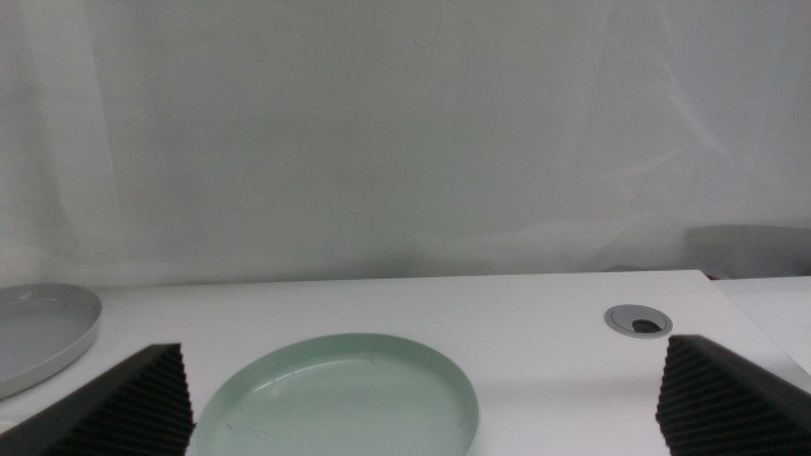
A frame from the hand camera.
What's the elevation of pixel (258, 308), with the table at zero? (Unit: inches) 0.0 inches
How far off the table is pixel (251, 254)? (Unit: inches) 1.1 inches
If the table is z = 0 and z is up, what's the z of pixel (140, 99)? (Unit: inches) 7.7 inches
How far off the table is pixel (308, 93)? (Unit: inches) 7.7 inches
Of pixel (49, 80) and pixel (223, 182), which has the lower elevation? Pixel (223, 182)
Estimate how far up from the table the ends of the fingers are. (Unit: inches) 7.8 inches
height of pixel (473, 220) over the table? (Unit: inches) 2.2 inches
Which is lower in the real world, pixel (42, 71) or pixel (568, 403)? Pixel (568, 403)
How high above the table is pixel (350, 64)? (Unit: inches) 8.7 inches
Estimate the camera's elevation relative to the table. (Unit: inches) 10.6 inches
